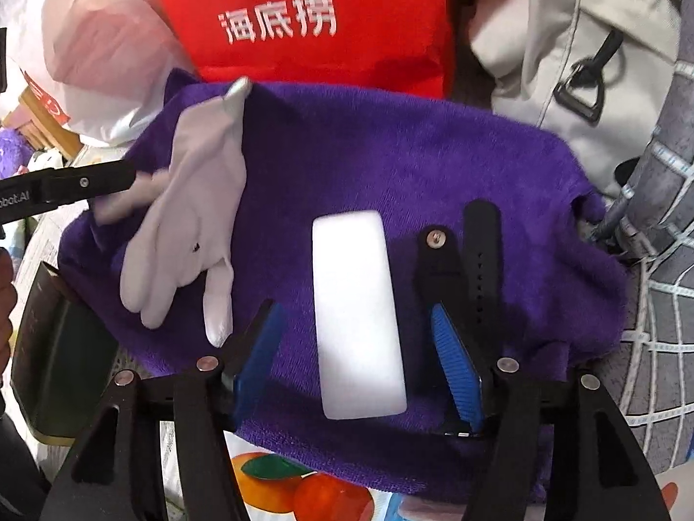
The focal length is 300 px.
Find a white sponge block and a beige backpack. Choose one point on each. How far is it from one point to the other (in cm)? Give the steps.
White sponge block: pixel (357, 316), depth ≈ 9.9 cm
Beige backpack: pixel (561, 10), depth ≈ 10.3 cm
Difference across the image ≈ 18.9 cm
Depth difference = 10.3 - 9.9 = 0.4 cm
Total distance = √(difference across the image² + depth difference²) = √(18.9² + 0.4²) = 18.9 cm
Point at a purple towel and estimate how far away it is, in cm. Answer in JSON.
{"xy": [400, 151], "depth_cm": 19.3}
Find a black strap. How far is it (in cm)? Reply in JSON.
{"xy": [483, 258], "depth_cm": 15.5}
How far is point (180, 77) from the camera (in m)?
0.228
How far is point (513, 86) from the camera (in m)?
0.166
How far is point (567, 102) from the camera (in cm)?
13.4
